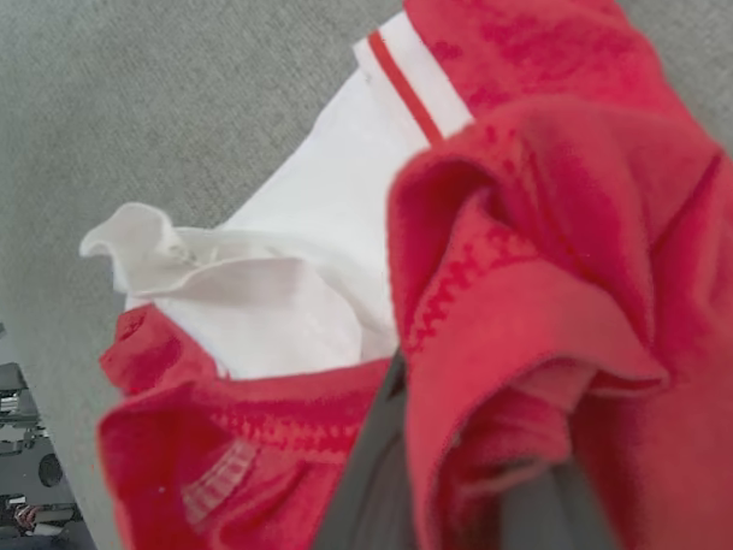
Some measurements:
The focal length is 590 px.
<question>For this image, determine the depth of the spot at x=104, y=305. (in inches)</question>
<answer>Around 8.7 in</answer>
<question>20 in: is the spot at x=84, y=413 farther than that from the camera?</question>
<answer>No</answer>
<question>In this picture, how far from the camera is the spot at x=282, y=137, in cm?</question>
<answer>Around 19.2 cm</answer>
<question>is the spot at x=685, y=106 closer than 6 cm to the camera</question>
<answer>No</answer>
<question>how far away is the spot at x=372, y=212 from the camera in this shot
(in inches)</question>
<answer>Around 5.9 in</answer>
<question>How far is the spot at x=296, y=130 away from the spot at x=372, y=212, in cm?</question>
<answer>Around 5.4 cm</answer>
